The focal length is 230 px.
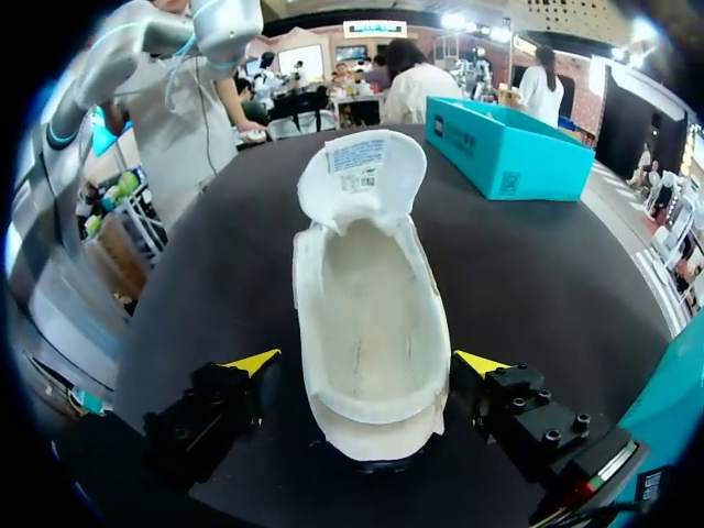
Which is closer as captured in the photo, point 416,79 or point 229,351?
point 229,351

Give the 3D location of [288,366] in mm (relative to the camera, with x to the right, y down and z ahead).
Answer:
(-74, 91, 197)

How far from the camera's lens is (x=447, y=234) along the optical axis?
0.992 ft

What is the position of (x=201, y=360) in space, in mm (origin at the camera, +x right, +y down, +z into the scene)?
(-187, 101, 197)

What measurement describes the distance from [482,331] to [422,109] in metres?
1.09

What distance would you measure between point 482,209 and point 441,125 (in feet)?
0.91

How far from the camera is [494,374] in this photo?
0.07 metres

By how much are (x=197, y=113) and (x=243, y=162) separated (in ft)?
0.97

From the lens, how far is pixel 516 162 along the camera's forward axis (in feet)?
0.98

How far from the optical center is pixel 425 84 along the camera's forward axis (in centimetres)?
81.1

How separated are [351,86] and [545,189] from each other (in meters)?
2.56

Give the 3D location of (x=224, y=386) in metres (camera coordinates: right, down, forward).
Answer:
(-0.050, 0.041, 0.062)

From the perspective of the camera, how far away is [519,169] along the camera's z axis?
311 millimetres

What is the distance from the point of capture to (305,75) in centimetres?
230.7

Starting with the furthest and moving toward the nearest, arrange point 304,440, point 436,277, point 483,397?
point 436,277 > point 304,440 > point 483,397

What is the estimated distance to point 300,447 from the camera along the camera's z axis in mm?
146

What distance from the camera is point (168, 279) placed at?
0.28 meters

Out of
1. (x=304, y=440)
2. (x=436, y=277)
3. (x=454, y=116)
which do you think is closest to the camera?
(x=304, y=440)

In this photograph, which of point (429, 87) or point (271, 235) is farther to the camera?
point (429, 87)

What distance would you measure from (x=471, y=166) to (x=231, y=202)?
50.2 cm

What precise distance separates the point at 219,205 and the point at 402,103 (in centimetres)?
96.0

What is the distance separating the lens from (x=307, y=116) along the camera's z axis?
1.07 metres

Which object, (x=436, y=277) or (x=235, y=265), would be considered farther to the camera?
(x=235, y=265)
